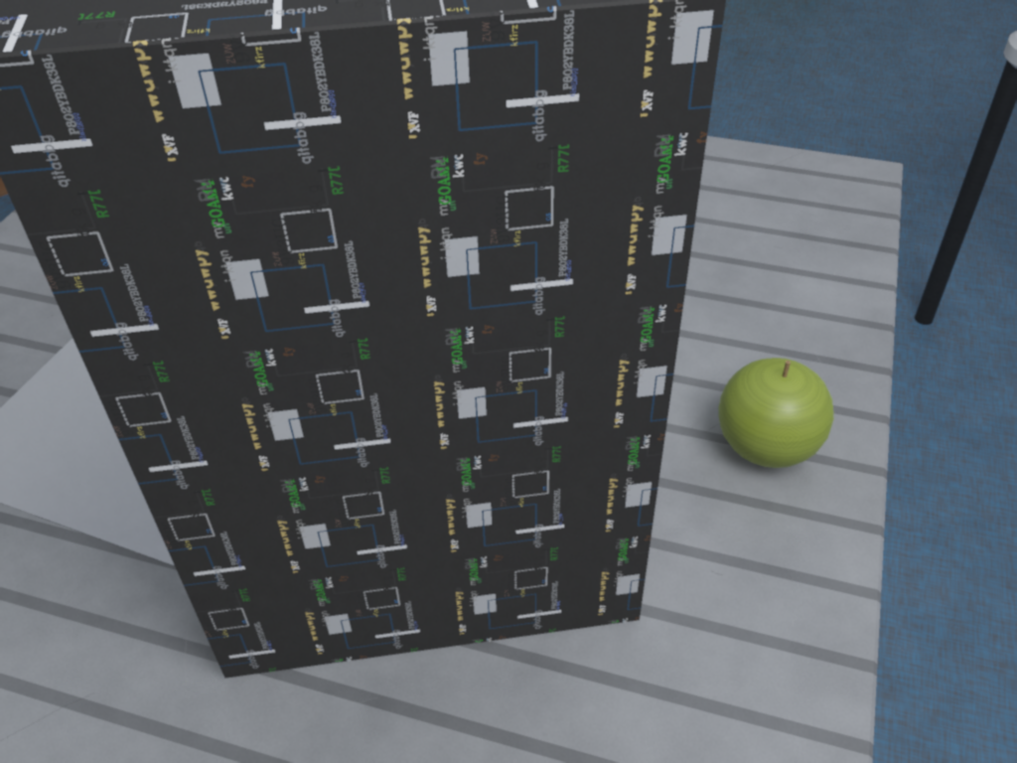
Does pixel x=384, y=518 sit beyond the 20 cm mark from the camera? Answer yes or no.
Yes

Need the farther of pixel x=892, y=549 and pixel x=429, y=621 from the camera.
Pixel x=892, y=549

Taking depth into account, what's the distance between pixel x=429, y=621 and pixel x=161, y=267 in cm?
~22 cm

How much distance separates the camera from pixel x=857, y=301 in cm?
~64 cm

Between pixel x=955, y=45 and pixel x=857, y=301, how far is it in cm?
~185 cm

